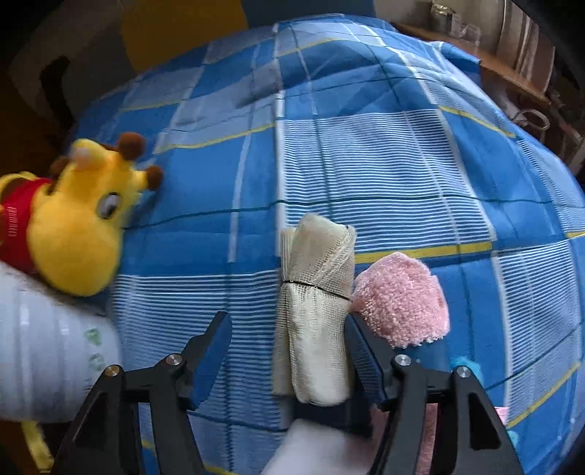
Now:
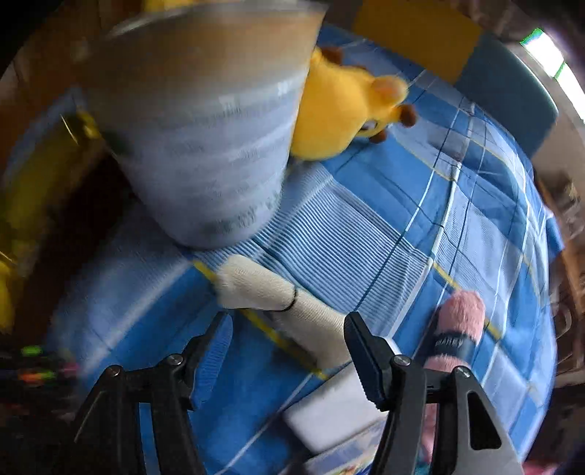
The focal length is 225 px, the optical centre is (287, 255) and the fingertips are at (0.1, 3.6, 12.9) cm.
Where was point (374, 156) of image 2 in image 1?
[165, 204]
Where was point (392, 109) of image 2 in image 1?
[109, 163]
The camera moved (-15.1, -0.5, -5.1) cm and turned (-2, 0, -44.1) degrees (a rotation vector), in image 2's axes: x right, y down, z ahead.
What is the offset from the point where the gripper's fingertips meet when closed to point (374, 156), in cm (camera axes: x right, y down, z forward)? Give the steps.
Match in image 1: (165, 204)
Lens distortion: too large to triangulate
Depth ≈ 23.9 cm
Right of the camera ≈ 10.5 cm
Down from the camera ≈ -11.9 cm
Offset = (right, down, depth) - fingertips = (10.5, -11.9, 23.9) - (0.1, 3.6, 12.9) = (10.4, -15.5, 11.0) cm
If I closed now, would that point be between the fingertips? no
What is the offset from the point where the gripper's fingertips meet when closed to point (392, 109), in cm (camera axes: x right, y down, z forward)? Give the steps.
Match in image 1: (109, 163)
Lens distortion: too large to triangulate
Depth ≈ 17.0 cm
Right of the camera ≈ 10.4 cm
Down from the camera ≈ -14.5 cm
Offset = (right, down, depth) - fingertips = (10.4, -14.5, 17.0) - (0.1, 3.6, 12.9) = (10.3, -18.1, 4.1) cm
If I closed now, would that point be between the fingertips? no
